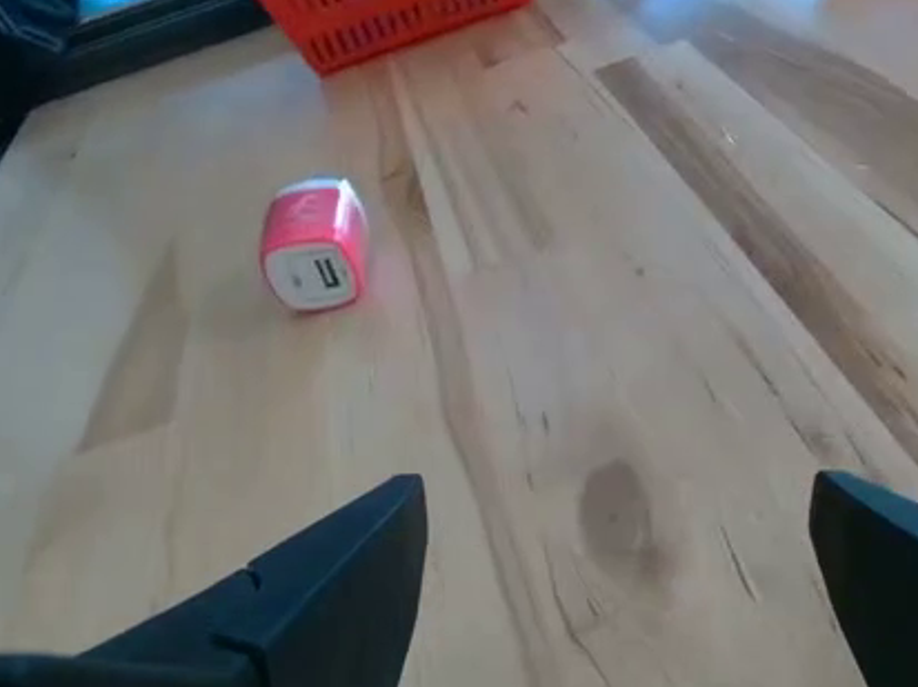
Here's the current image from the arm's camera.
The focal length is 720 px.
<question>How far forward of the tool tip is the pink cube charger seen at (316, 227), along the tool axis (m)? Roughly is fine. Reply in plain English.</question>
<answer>For the fingertips to be even with the pink cube charger seen at (316, 227), the arm must advance 0.13 m.</answer>
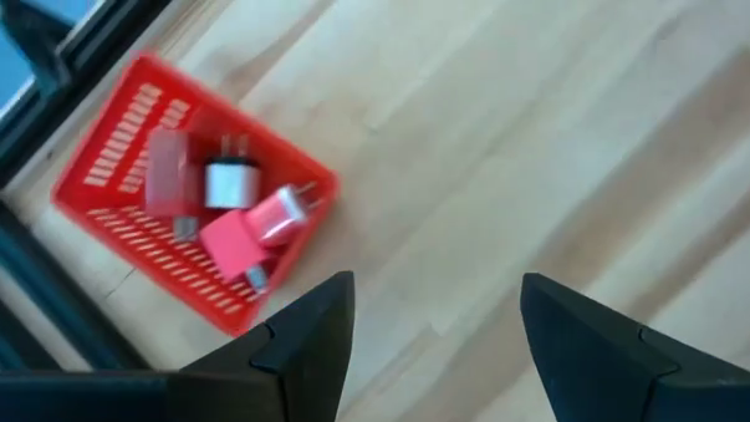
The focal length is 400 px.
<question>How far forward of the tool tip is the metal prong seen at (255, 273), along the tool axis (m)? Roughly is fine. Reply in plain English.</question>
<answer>For the fingertips to be even with the metal prong seen at (255, 273), the arm must advance 0.13 m.</answer>
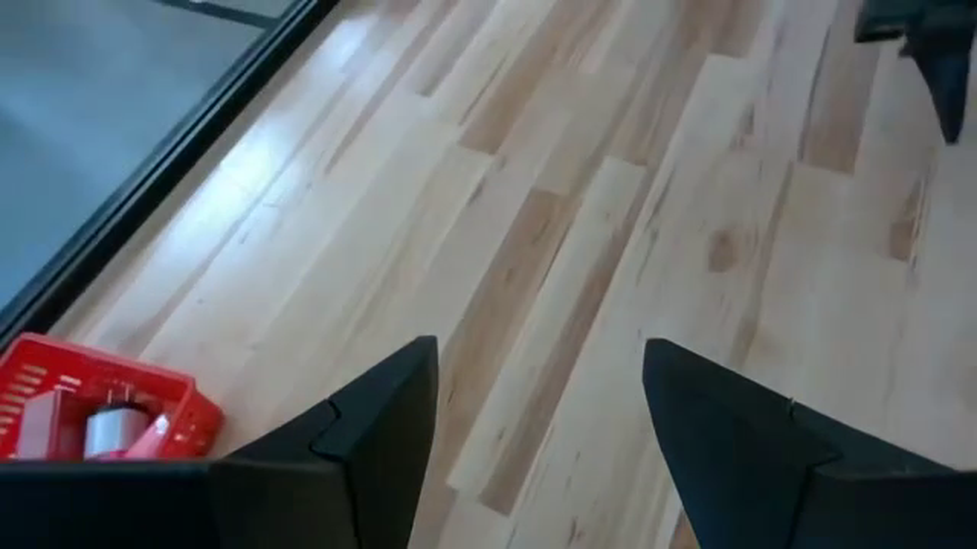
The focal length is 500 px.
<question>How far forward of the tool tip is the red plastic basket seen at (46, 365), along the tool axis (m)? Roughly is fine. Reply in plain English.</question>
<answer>For the fingertips to be even with the red plastic basket seen at (46, 365), the arm must advance 0.21 m.</answer>
